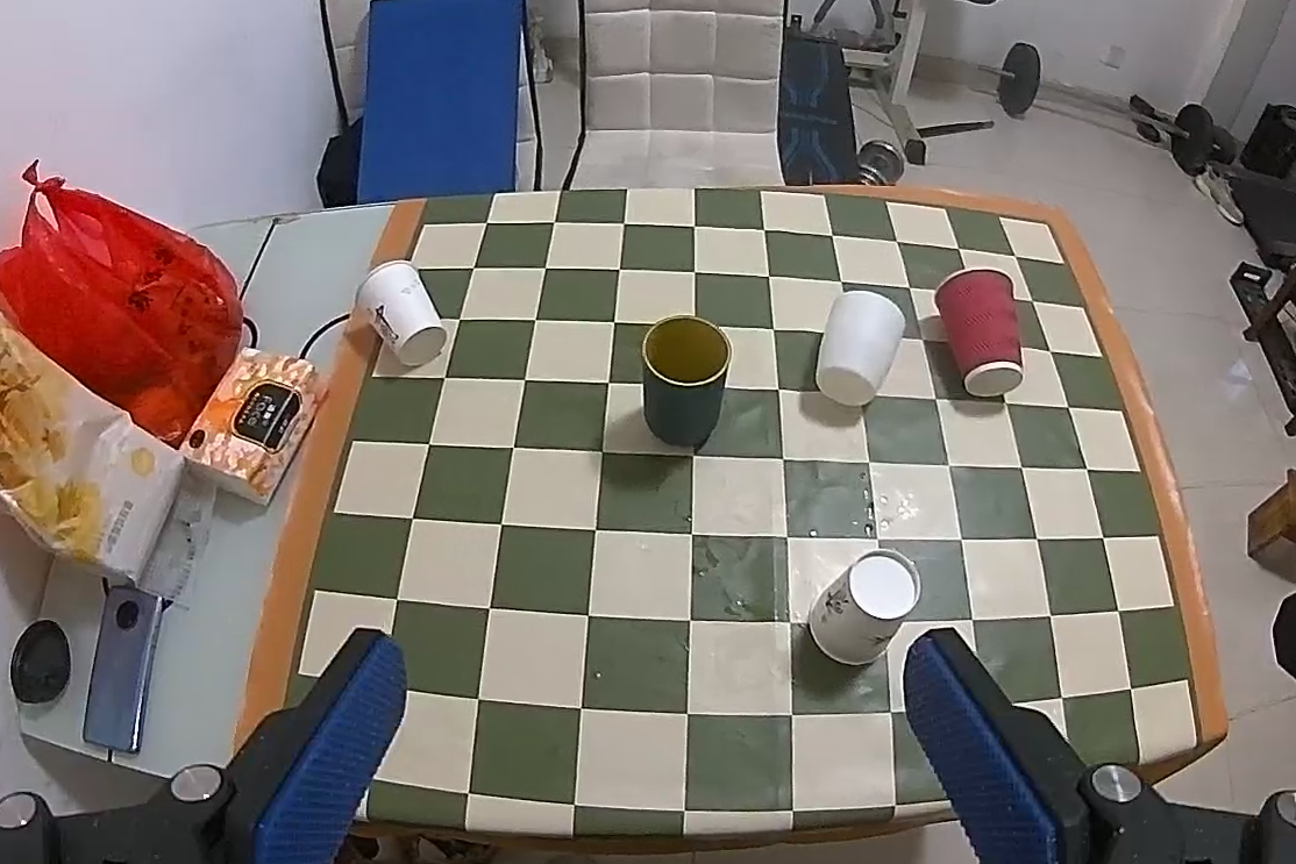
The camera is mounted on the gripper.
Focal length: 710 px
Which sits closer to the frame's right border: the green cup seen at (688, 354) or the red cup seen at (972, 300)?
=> the red cup
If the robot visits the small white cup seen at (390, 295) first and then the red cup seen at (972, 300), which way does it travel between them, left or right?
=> right
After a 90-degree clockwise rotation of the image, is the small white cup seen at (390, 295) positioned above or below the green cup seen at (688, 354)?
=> above
